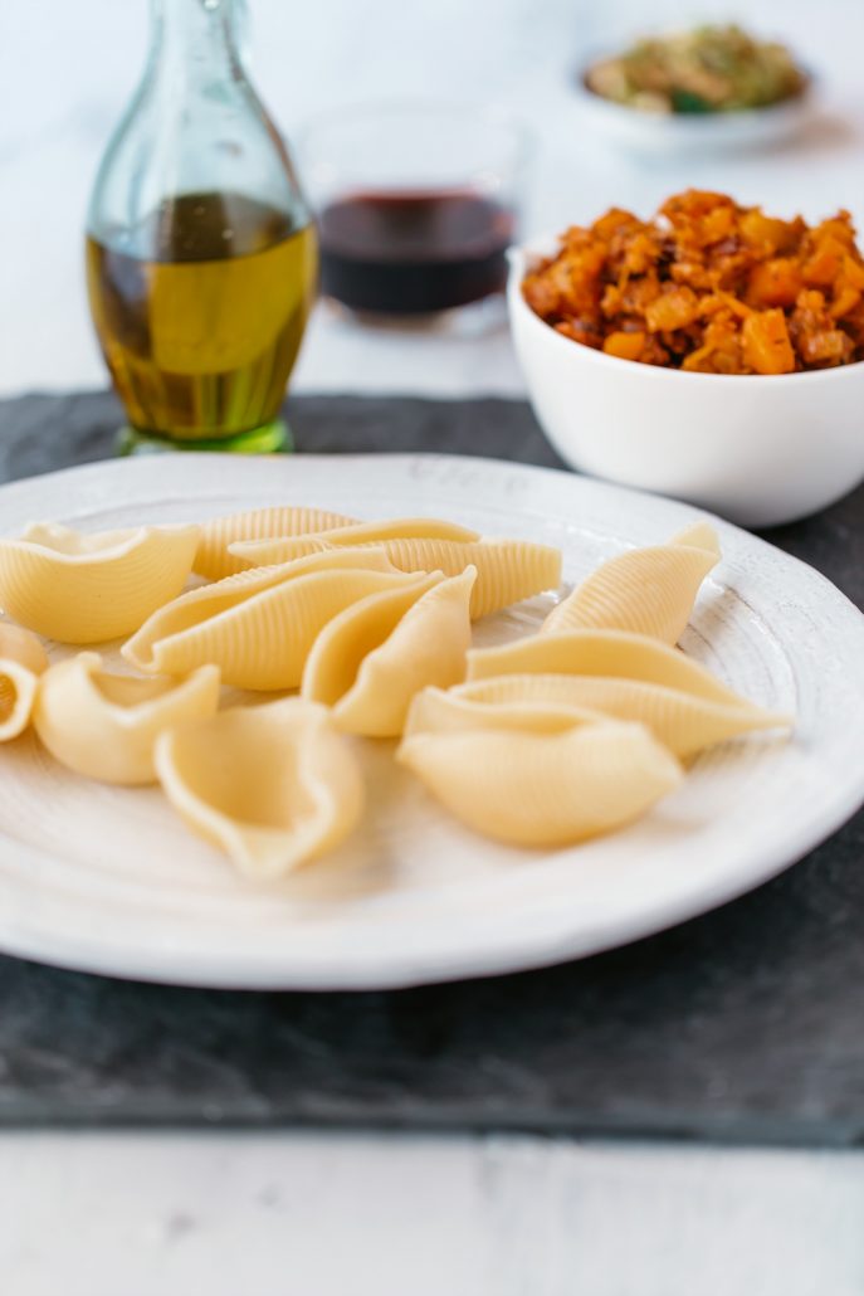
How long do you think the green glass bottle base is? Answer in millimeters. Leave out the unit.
52
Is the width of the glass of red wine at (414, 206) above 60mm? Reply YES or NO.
YES.
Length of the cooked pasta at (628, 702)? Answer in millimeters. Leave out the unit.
75
